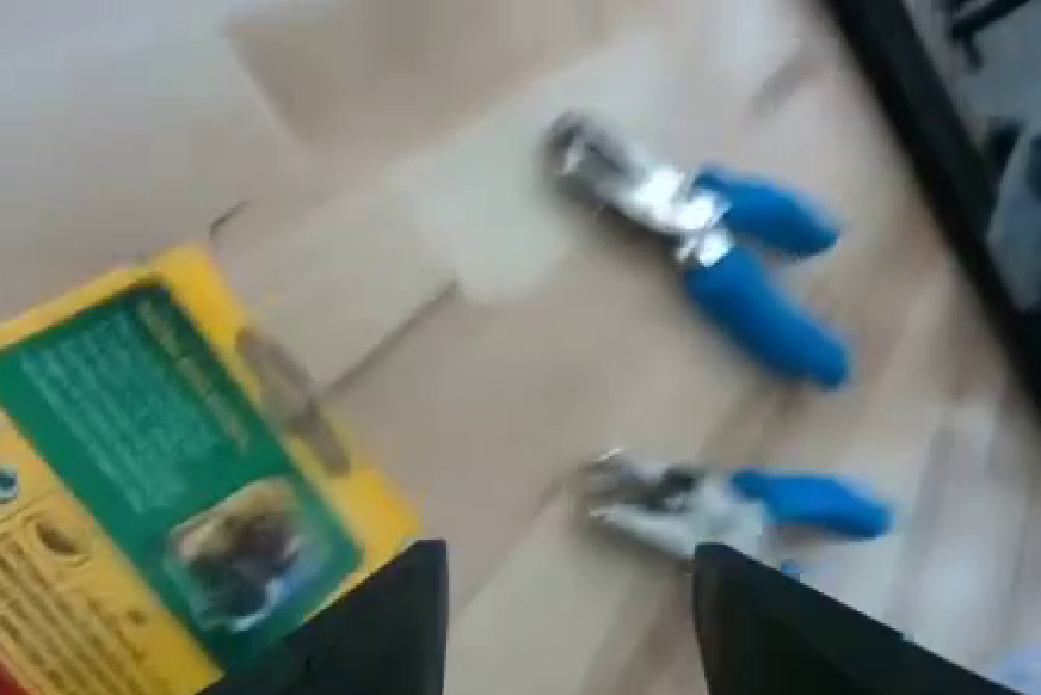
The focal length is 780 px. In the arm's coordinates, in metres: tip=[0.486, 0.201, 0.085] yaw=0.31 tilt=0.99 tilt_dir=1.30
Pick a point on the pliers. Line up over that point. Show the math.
Pliers: pixel (710, 204)
Spot straight below the gripper: (359, 632)
Error right in the picture ≈ 0.098 m
Error up in the picture ≈ 0.142 m
Picture right, in the arm's axes = (cos(yaw), sin(yaw)) = (cos(0.31), sin(0.31)) = (0.952, 0.305)
Picture up, in the arm's axes = (-sin(yaw), cos(yaw)) = (-0.305, 0.952)
Move = error right × picture right + error up × picture up = 0.098 × (0.952, 0.305) + 0.142 × (-0.305, 0.952) = (0.050, 0.165) m
Goal = tip + move = (0.486, 0.201) + (0.050, 0.165) = (0.536, 0.366) m
Length of the move = √(0.050² + 0.165²) = 0.172 m
Lined up already (within 0.02 m)? 0.172 ≥ 0.02, so no
